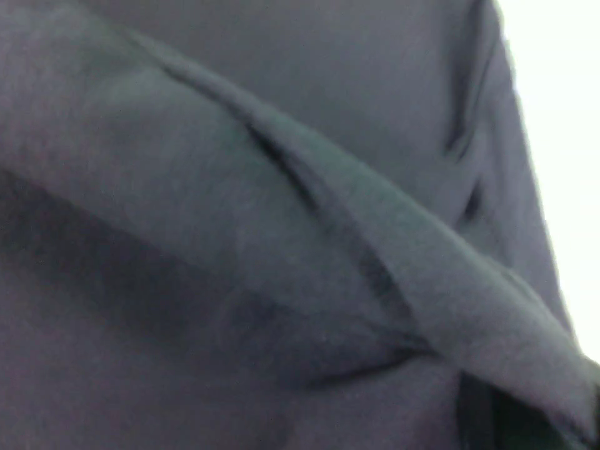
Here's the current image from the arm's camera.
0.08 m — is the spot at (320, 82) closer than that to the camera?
no

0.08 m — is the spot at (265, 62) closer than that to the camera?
no

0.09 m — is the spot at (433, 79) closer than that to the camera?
no

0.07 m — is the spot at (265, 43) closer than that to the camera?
no

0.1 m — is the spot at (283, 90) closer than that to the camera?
no

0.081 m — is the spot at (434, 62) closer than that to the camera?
no

